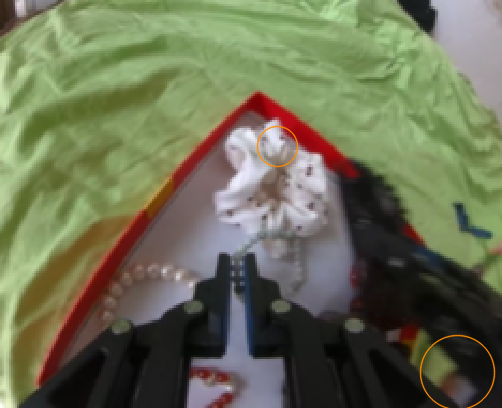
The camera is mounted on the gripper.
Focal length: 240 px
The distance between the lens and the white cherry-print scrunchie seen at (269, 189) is 15.1 cm.
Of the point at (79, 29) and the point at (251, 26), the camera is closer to the point at (79, 29).
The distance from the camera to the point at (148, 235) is 13.4 cm.
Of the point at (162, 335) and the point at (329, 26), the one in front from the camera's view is the point at (162, 335).
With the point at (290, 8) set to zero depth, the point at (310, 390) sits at -25.1 cm.
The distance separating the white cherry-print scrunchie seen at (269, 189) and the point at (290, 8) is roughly 35.8 cm.
